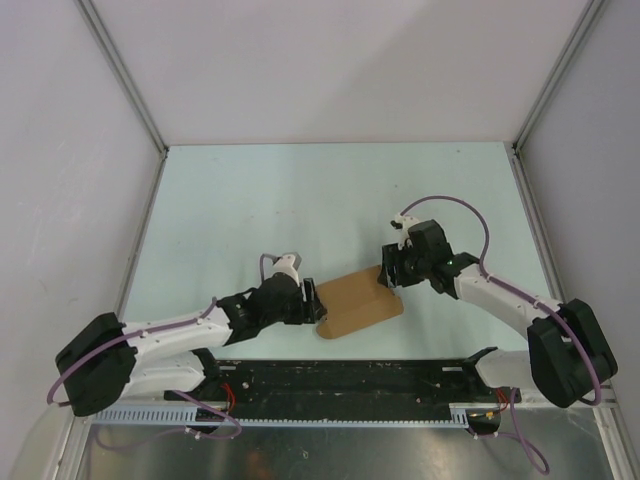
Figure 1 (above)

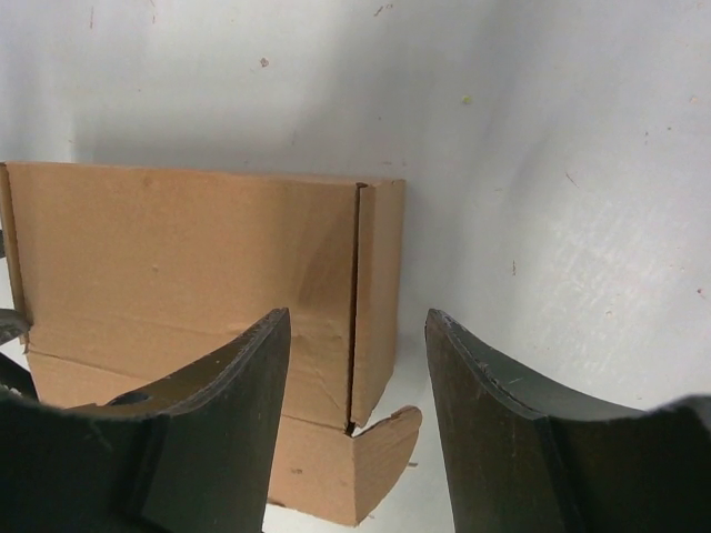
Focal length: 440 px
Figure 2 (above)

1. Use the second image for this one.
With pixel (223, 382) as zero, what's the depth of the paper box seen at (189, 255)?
About 0.091 m.
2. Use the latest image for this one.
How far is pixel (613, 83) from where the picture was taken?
About 0.158 m.
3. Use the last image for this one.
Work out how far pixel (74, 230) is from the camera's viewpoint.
About 0.193 m.
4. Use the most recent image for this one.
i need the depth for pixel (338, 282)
About 0.154 m.
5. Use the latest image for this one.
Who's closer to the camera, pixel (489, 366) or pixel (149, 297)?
Pixel (489, 366).
